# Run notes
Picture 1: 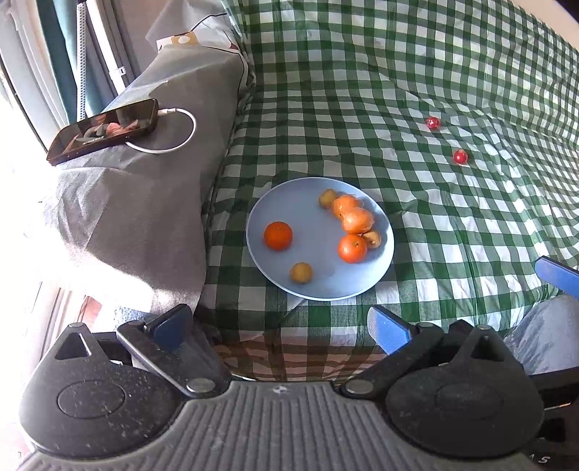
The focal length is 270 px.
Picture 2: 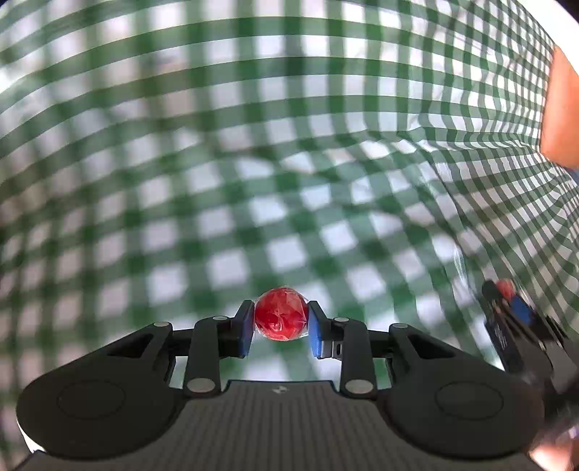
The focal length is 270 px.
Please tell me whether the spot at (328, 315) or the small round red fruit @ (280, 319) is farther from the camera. the spot at (328, 315)
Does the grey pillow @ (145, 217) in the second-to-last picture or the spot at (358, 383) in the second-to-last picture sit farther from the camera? the grey pillow @ (145, 217) in the second-to-last picture
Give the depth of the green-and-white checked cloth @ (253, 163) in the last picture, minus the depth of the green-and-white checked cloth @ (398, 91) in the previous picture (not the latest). -10.6 in
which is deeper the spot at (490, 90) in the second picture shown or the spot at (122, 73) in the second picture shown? the spot at (490, 90) in the second picture shown
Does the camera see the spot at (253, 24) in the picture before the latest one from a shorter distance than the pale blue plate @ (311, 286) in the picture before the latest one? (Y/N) N
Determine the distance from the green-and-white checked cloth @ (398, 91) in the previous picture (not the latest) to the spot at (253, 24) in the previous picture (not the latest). about 16.1 in
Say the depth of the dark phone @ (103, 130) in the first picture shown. about 10.2 in
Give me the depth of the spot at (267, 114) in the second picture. about 12.5 in
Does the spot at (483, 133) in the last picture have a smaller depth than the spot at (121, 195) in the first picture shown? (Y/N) N
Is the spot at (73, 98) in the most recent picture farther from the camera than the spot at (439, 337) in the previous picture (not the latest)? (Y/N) Y
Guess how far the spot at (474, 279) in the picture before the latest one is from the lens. about 12.9 in
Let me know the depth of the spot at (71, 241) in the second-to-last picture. about 7.6 in
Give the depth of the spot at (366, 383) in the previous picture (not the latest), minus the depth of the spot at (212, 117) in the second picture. -9.2 in
